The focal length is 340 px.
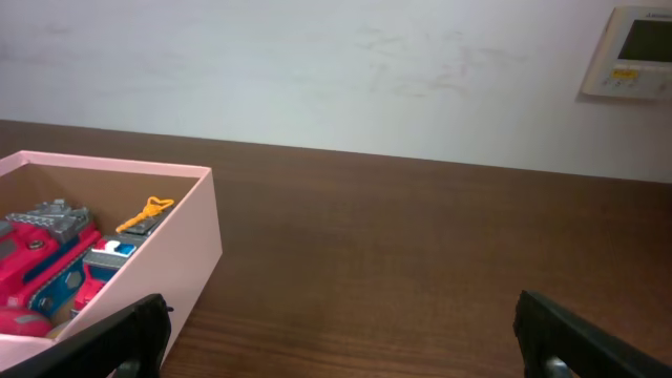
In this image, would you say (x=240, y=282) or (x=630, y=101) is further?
(x=630, y=101)

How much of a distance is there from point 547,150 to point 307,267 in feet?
1.572

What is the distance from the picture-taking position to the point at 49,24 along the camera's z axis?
0.567 meters

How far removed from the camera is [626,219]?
47.6cm

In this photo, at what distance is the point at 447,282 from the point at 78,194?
383 millimetres

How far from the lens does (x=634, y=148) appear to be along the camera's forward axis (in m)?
0.563

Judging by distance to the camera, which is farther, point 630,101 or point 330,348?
point 630,101

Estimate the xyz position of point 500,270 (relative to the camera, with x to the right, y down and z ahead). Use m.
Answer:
(0.183, 0.090, 0.371)

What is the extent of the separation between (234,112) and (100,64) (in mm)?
246

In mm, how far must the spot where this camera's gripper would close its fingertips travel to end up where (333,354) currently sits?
202

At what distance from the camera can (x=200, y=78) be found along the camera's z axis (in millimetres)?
590

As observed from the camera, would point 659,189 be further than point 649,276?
Yes

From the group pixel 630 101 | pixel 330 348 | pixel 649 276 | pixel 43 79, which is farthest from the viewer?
pixel 43 79

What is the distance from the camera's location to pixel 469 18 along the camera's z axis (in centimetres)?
49.6

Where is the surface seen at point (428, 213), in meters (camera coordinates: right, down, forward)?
(0.129, 0.035, 0.459)

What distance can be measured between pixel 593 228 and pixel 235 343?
0.470 m

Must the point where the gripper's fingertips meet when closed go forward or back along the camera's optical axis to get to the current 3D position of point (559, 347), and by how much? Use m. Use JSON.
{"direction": "back", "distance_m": 0.019}

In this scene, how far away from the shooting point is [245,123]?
62.1cm

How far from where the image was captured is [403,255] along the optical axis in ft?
1.253

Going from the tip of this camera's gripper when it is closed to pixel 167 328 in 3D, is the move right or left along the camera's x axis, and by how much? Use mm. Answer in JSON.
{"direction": "left", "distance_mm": 46}

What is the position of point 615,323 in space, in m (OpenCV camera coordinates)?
(0.264, 0.127, 0.315)

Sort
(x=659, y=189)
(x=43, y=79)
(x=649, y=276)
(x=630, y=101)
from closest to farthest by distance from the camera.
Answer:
1. (x=649, y=276)
2. (x=630, y=101)
3. (x=659, y=189)
4. (x=43, y=79)

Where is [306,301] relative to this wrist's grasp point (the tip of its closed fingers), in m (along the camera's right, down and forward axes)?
(-0.025, 0.071, 0.222)

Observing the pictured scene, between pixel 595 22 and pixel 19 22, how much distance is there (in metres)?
0.905

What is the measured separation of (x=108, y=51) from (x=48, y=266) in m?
0.450

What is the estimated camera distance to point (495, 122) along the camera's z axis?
1.864ft

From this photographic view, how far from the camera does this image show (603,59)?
49.3 cm
